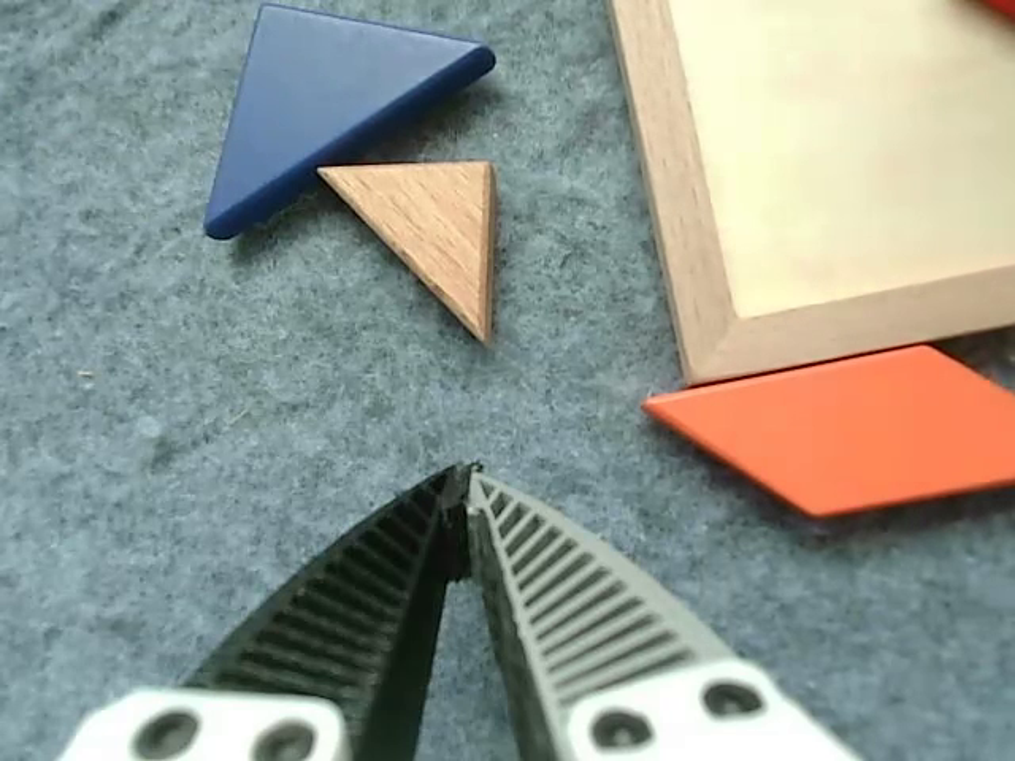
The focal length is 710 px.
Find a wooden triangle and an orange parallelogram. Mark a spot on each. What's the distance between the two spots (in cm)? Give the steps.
Wooden triangle: at (428, 210), depth ≈ 13.3 cm
Orange parallelogram: at (896, 427), depth ≈ 11.8 cm
Difference across the image ≈ 8.8 cm
Depth difference = 13.3 - 11.8 = 1.5 cm
Straight-line distance = sqrt(difference across the image^2 + depth difference^2) = sqrt(8.8^2 + 1.5^2) = 8.9 cm
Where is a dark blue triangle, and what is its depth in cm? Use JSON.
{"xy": [329, 83], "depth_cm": 13.7}
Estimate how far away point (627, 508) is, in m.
0.133
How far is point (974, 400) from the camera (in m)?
0.117
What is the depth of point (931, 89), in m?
0.128
